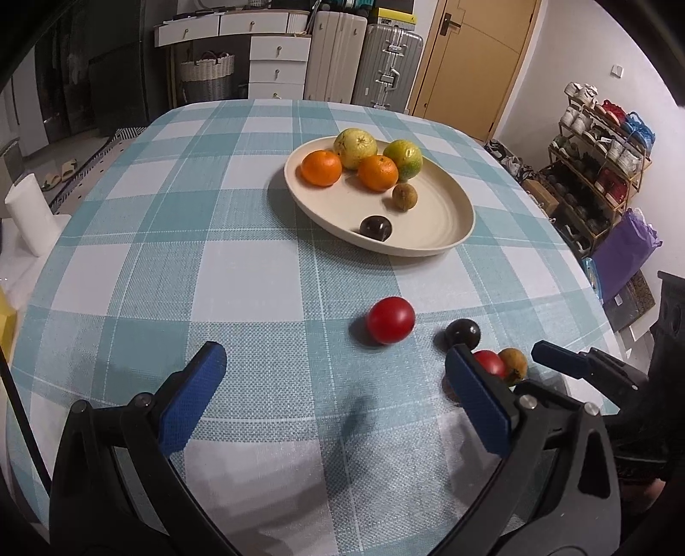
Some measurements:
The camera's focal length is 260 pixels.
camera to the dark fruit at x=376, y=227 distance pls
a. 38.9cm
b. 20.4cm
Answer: b. 20.4cm
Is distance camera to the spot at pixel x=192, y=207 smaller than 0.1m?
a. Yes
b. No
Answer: b. No
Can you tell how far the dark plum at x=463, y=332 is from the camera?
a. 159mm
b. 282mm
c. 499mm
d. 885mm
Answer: a. 159mm
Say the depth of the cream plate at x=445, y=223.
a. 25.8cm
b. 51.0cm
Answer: a. 25.8cm
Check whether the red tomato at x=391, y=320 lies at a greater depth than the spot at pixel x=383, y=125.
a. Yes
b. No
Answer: b. No
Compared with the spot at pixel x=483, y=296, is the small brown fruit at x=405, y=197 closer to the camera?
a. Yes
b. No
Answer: b. No
